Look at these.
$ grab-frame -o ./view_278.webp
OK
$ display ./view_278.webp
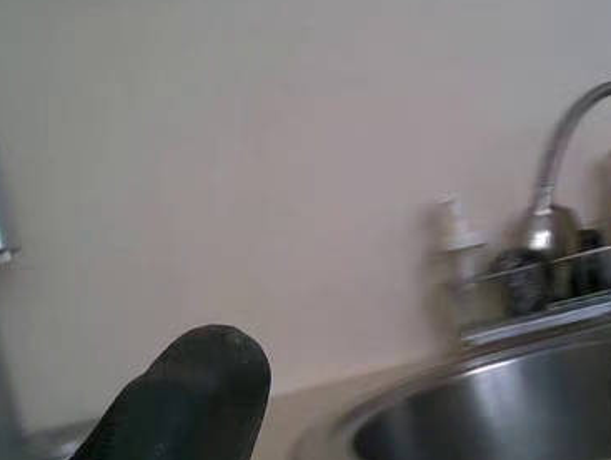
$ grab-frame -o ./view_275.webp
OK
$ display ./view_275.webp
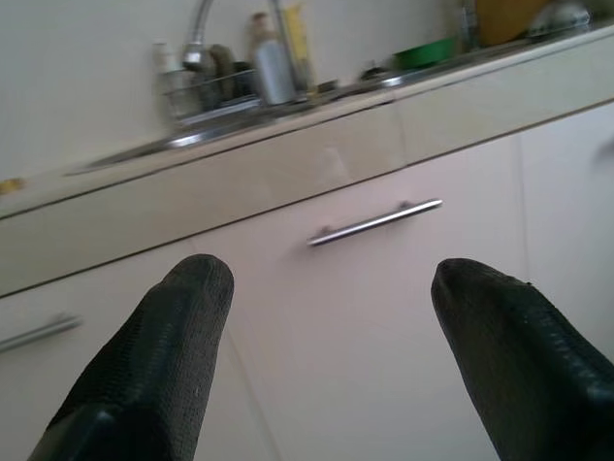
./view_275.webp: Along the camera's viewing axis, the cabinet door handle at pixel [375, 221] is 16.7 in out.
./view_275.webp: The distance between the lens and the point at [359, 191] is 17.0 in.
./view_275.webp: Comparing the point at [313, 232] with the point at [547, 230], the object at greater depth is the point at [547, 230].
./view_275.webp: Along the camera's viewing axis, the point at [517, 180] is 18.6 in out.
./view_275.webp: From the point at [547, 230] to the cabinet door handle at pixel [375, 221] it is 9.9 in.
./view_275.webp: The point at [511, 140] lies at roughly 17.8 in from the camera.
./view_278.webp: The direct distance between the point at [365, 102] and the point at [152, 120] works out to 10.4 in.
